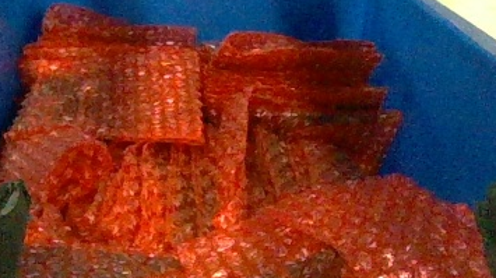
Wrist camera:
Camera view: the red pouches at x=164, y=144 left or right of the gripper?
To bring the tool in line with the red pouches at x=164, y=144, nudge it left.

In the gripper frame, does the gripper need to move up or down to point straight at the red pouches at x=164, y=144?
In the gripper's own frame, pointing straight at the red pouches at x=164, y=144 requires the gripper to move down.

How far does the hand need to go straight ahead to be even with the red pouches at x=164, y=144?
For the fingertips to be even with the red pouches at x=164, y=144, the arm must advance 229 millimetres.

